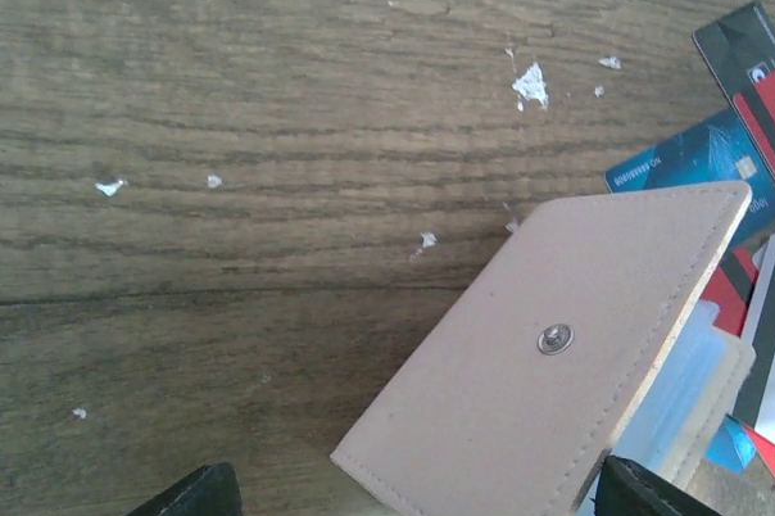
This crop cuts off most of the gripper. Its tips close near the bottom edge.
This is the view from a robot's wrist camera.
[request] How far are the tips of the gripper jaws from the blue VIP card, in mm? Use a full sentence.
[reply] The gap between the jaw tips and the blue VIP card is about 205 mm.
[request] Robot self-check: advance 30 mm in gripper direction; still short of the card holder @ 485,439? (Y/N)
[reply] N
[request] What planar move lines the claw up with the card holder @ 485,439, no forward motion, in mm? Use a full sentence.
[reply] Getting the TCP in line with the card holder @ 485,439 takes 14 mm to the right and 1 mm up.
